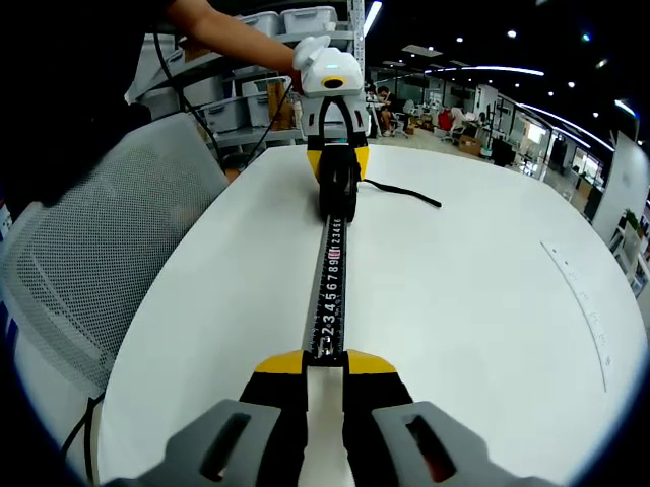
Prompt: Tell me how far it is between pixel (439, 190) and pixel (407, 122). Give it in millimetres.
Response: Around 4480 millimetres

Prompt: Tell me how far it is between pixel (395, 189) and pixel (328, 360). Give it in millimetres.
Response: Around 285 millimetres

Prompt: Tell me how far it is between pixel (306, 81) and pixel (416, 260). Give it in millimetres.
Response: Around 245 millimetres

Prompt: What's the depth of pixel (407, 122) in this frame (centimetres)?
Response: Around 369.8 centimetres

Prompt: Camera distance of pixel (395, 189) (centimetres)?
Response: Around 32.5 centimetres

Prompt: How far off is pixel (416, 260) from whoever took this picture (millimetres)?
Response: Around 212 millimetres

